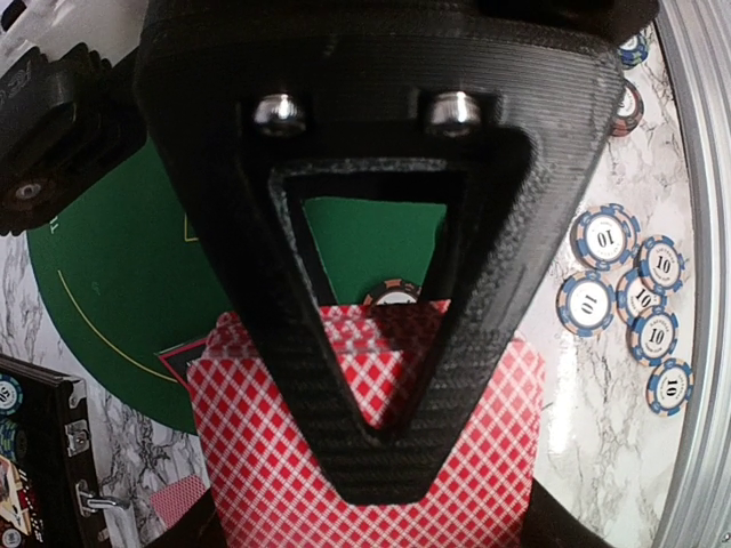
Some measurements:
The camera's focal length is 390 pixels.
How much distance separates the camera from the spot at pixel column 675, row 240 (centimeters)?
20.2 cm

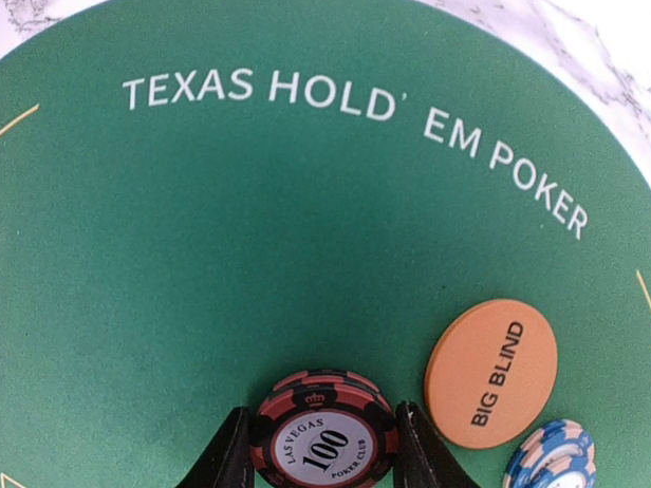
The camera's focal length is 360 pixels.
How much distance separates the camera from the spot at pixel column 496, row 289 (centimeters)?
10.5 cm

